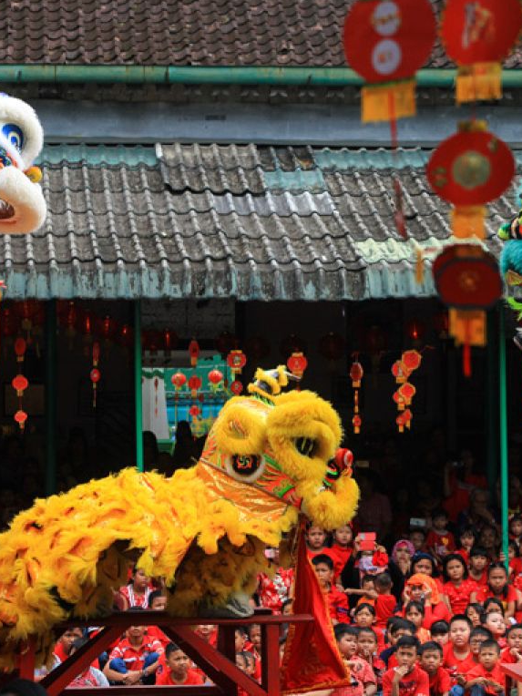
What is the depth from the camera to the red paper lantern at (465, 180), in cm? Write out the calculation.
Opposite edges: (471, 120), (470, 238)
Real span across the view ≈ 32.4 cm
Apparent span = √((471 - 470)² + (238 - 120)²) = 118 px
Focal length ≈ 2970 px
Depth = focal length × real span / apparent span = 2970 × 32.4 / 118 = 815.5 cm
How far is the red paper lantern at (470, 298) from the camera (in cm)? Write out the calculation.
Opposite edges: (456, 242), (468, 374)
Real span across the view ≈ 36.6 cm
Apparent span = √((468 - 456)² + (374 - 242)²) = 133 px
Depth = focal length × real span / apparent span = 2970 × 36.6 / 133 = 817.3 cm
